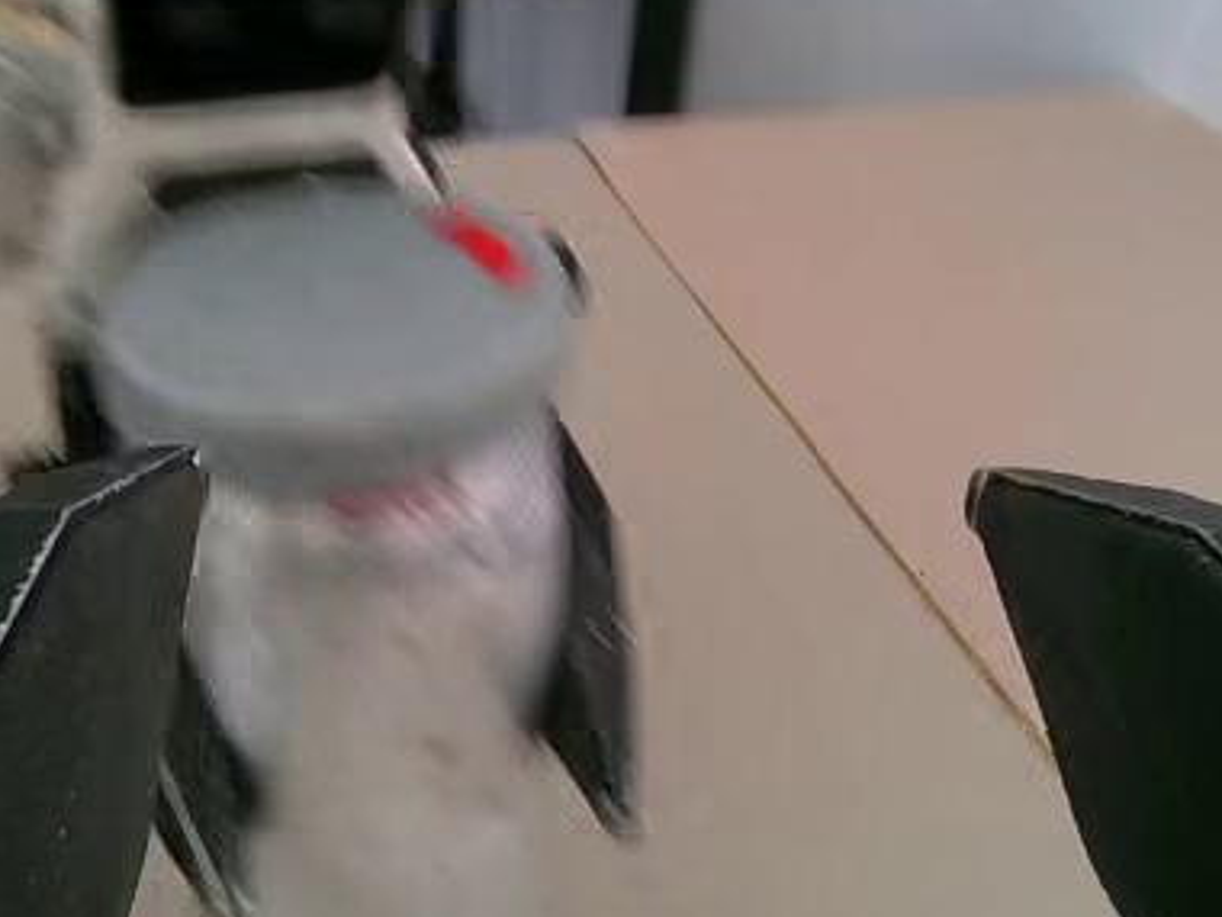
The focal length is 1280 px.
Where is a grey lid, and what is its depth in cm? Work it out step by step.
Position in the image: (303, 336)
Endpoints: (101, 337), (564, 337)
Apparent size = 564 - 101 = 463 px
True size ≈ 4.6 cm
Depth = focal length · true size / apparent size = 1280 · 4.6 / 463 = 12.7 cm
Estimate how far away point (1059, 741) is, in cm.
9.1
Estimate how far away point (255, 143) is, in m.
0.170
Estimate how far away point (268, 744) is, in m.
0.135
